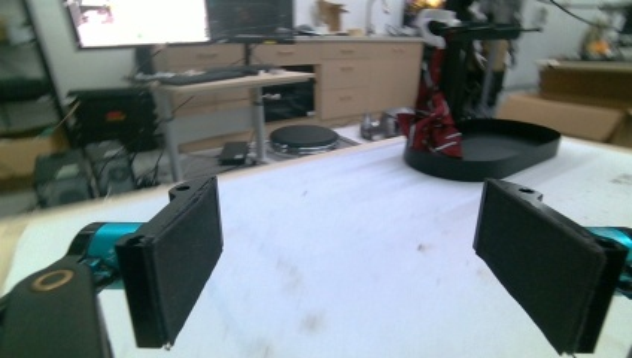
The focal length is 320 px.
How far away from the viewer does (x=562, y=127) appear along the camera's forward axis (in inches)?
59.49

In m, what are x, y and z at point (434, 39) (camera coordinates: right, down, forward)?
(0.164, -0.189, 0.438)

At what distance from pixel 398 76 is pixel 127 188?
2864 mm

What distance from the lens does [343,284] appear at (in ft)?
0.802

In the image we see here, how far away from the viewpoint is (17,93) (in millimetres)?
2058

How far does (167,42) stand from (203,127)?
482mm

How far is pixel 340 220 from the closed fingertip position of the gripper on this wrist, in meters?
0.223

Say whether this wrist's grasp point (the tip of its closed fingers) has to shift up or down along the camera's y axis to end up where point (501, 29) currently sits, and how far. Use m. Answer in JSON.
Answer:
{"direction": "up", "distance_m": 0.223}

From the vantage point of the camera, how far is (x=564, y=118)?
150.6 centimetres

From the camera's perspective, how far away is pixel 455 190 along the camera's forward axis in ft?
1.300

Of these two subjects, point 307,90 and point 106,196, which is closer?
point 106,196

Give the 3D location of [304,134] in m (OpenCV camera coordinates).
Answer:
(-0.043, -0.189, 1.437)

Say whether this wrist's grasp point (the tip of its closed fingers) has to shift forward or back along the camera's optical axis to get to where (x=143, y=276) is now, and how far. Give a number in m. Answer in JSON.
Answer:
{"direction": "back", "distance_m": 0.049}

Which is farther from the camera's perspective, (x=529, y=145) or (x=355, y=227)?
(x=529, y=145)

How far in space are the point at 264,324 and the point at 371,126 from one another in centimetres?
264.8

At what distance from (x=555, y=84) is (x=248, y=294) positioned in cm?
220.3

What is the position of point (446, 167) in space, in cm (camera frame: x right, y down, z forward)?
(17.2, -1.3, 41.9)

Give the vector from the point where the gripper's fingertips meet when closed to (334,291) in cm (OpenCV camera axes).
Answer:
(0.4, 7.7, 12.4)

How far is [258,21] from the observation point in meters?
1.815

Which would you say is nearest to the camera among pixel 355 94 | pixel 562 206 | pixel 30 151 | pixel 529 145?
pixel 562 206

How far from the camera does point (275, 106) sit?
2814mm

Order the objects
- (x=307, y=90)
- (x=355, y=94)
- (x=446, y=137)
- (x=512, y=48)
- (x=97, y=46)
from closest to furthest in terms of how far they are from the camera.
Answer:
(x=446, y=137), (x=97, y=46), (x=307, y=90), (x=355, y=94), (x=512, y=48)

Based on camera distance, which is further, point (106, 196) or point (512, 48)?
point (512, 48)

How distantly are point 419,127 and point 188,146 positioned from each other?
2.344m

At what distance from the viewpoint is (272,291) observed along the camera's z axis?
0.237 m

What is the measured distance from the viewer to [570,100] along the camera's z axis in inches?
69.54

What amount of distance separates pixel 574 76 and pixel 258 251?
2129 mm
